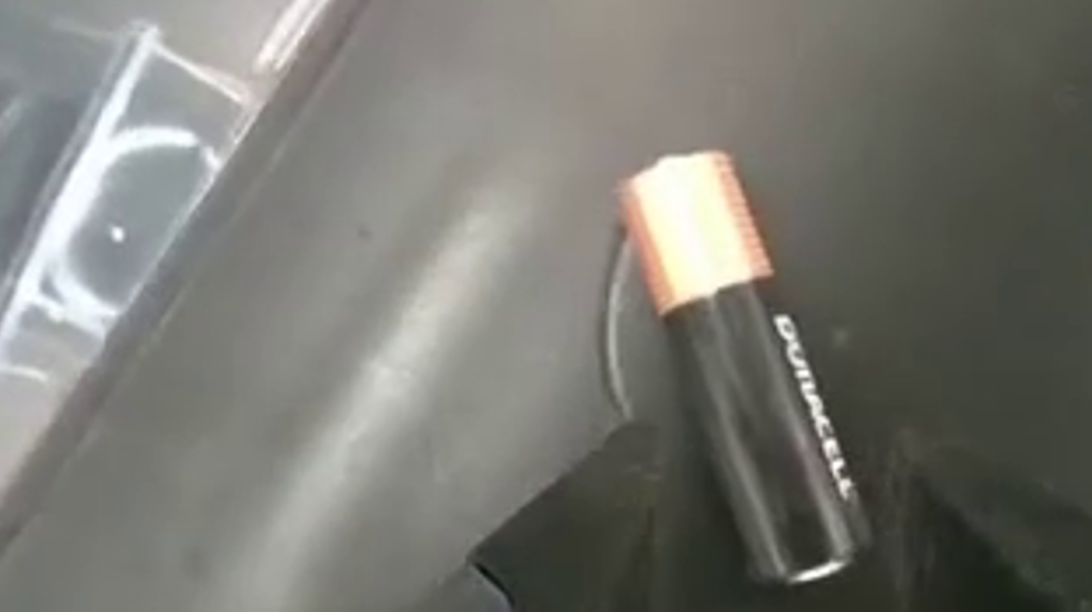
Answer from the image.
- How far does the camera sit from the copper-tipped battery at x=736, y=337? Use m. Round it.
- Roughly 0.13 m
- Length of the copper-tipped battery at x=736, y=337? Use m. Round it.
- Roughly 0.05 m
